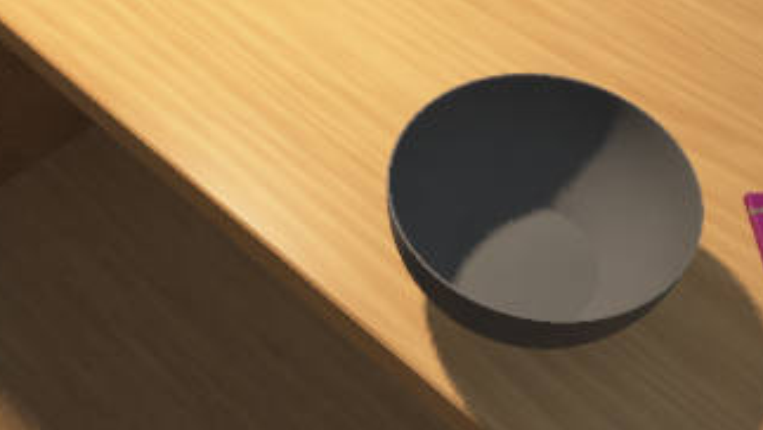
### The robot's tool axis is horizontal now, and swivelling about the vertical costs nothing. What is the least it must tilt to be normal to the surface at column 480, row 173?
Around 42°

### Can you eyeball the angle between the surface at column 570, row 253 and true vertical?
Around 90°

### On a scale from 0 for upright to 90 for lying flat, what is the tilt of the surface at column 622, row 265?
Around 46°

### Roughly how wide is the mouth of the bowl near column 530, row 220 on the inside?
Around 149 mm

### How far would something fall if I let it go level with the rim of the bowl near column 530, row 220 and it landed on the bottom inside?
Around 67 mm

